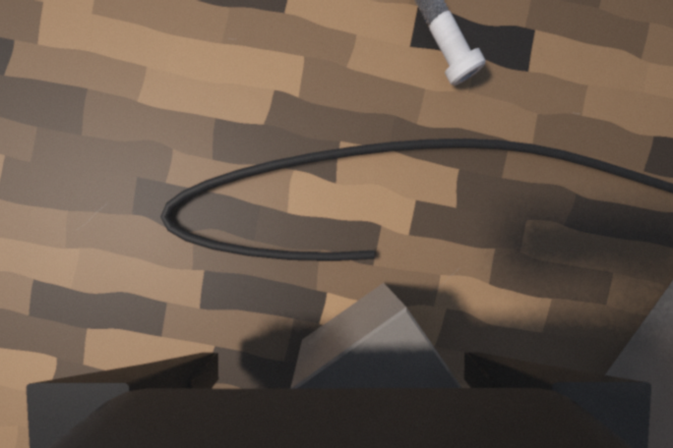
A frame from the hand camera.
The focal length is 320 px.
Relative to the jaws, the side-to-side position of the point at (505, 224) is 0.08 m right.
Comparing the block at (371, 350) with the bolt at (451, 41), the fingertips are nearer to the block.
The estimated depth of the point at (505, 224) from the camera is 0.15 m.
